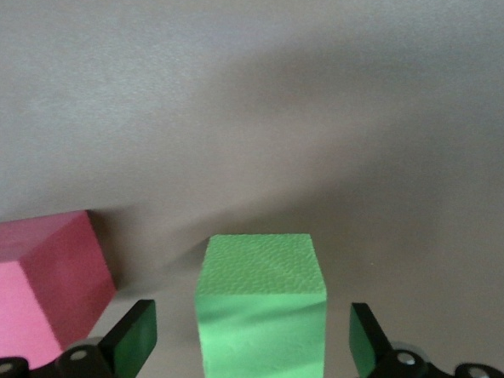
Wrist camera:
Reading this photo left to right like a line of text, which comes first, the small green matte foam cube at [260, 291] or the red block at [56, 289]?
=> the red block
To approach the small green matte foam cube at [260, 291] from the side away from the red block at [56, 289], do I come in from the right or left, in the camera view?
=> right
